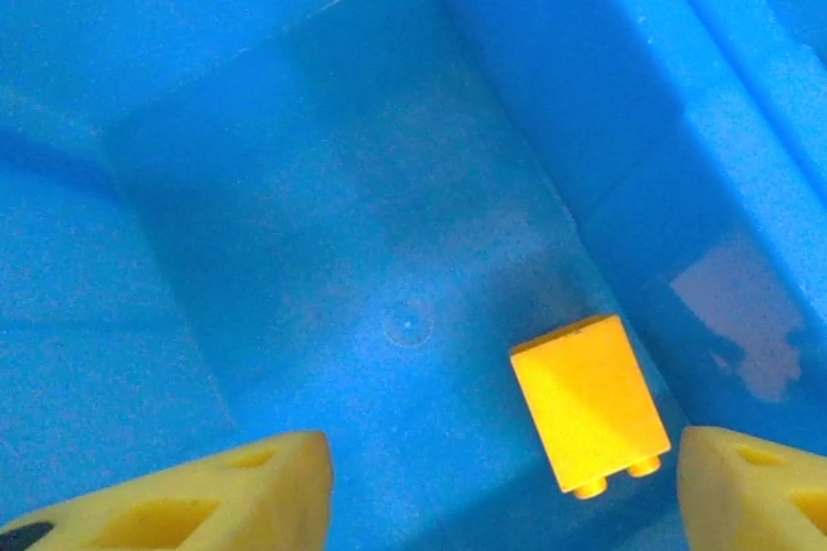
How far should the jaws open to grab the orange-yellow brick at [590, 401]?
around 3.2 cm

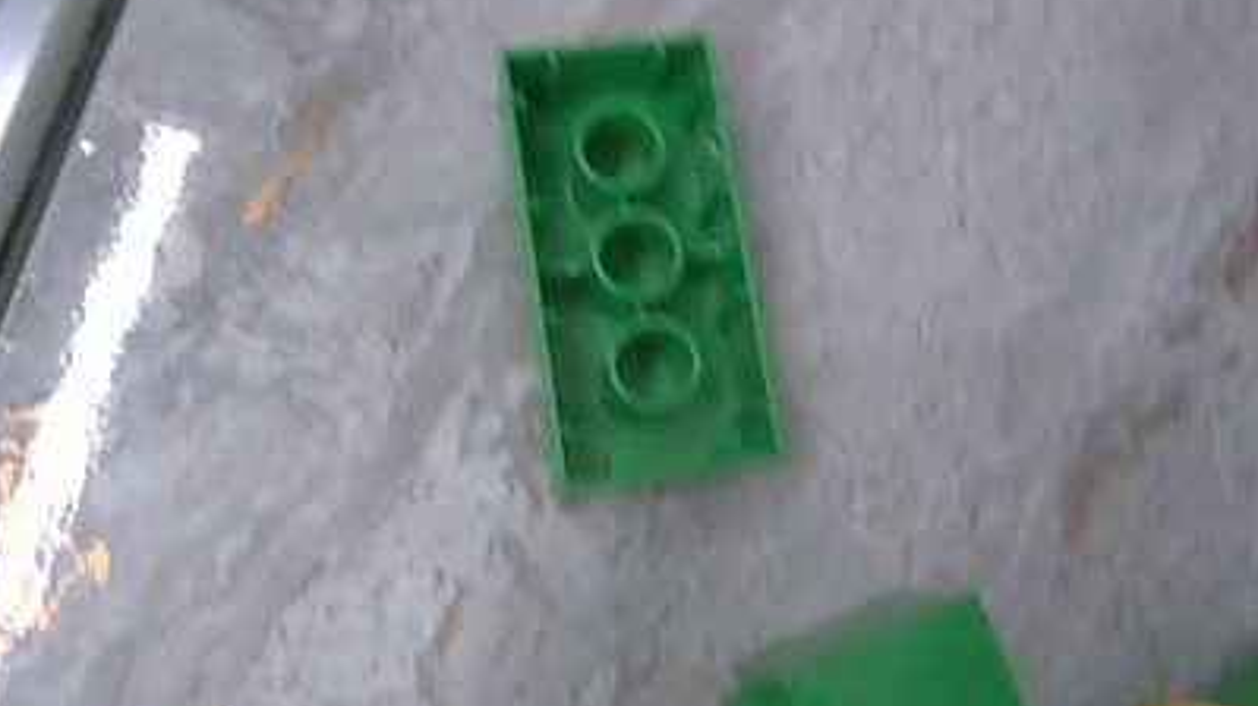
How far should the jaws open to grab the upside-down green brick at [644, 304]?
around 3.1 cm

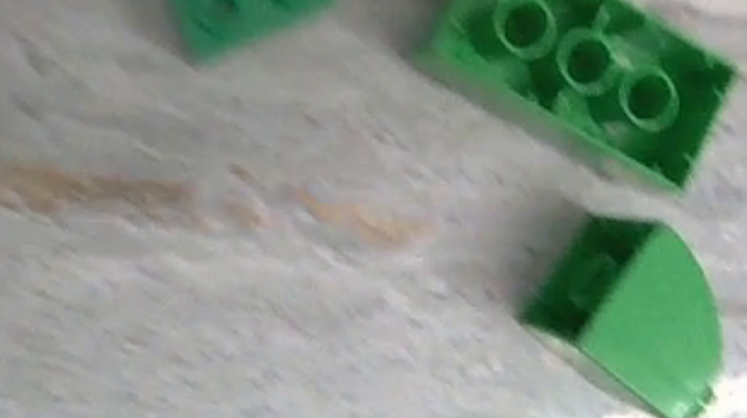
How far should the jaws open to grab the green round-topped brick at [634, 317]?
around 4.0 cm

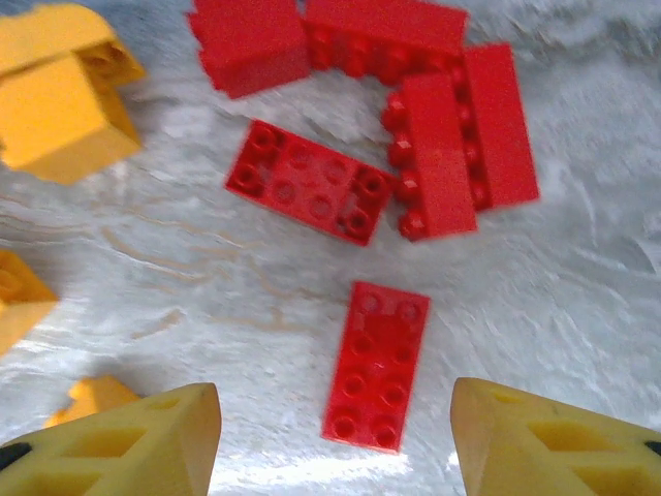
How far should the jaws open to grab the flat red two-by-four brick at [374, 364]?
around 3.2 cm

